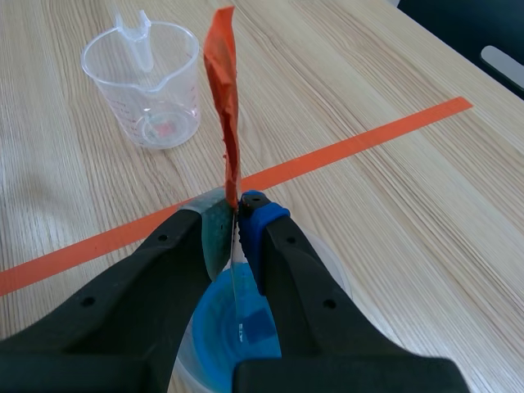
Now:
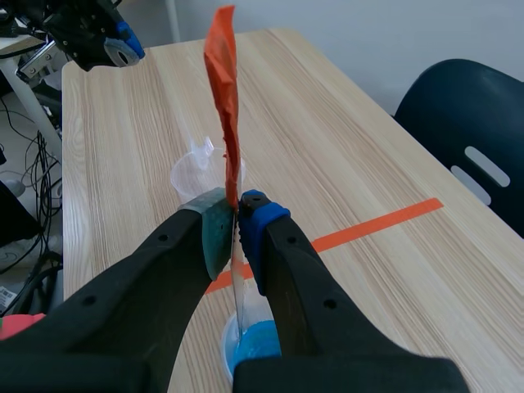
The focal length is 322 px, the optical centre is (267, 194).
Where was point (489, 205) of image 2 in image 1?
hidden
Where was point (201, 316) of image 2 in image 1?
hidden
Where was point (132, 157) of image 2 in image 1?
[45, 62]
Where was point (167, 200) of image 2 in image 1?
[96, 113]
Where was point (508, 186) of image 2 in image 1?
out of view
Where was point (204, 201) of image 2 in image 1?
on the gripper
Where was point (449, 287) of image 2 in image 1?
[492, 206]
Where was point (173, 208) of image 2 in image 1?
[105, 123]
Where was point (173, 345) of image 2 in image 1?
on the gripper
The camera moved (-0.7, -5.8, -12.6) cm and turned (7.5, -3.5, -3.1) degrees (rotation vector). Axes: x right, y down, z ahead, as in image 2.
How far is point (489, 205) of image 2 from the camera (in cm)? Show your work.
Same point in image 1: hidden, so can't triangulate
Depth: about 63.8 cm
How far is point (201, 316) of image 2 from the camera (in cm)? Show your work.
Same point in image 1: hidden, so can't triangulate
Depth: about 37.5 cm
